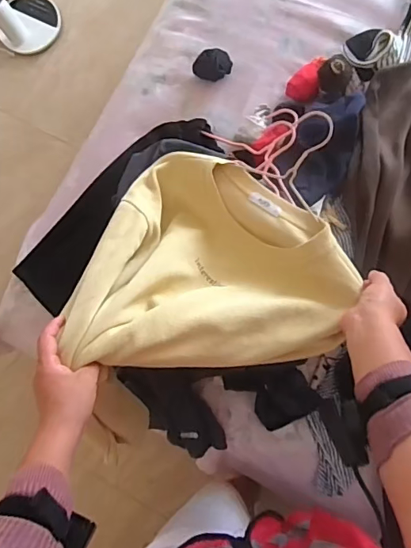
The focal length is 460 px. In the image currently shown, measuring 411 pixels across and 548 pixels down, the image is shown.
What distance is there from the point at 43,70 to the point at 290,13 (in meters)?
0.87

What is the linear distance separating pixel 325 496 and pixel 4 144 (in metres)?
1.32

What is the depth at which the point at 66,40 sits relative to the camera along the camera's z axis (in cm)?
139.9

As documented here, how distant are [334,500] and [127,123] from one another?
2.554 ft

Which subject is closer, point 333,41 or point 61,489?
point 61,489

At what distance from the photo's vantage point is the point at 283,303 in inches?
25.11

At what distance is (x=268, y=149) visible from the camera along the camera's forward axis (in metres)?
0.78

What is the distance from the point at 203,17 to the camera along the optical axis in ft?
2.97

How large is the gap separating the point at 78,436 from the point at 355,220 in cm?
52.7

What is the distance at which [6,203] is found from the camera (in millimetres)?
1507

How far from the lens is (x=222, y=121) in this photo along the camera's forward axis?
34.13 inches

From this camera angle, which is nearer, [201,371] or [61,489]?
[61,489]

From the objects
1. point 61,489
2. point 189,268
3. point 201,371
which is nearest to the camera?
point 61,489

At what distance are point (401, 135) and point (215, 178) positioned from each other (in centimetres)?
33.4

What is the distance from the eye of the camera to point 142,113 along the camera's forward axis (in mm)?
893

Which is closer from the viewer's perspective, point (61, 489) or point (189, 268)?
point (61, 489)

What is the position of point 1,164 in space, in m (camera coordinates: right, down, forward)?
(-0.650, -0.356, 1.469)

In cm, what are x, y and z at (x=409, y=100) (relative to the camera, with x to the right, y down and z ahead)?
(35.7, -30.8, 78.7)

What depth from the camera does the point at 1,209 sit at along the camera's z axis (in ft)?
4.93

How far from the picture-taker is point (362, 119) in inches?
30.56

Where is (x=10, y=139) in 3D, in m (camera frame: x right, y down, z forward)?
(-0.618, -0.433, 1.458)

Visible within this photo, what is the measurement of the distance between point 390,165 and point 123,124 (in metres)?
0.51

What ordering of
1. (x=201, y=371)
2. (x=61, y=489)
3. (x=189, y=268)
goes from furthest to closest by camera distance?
(x=201, y=371), (x=189, y=268), (x=61, y=489)
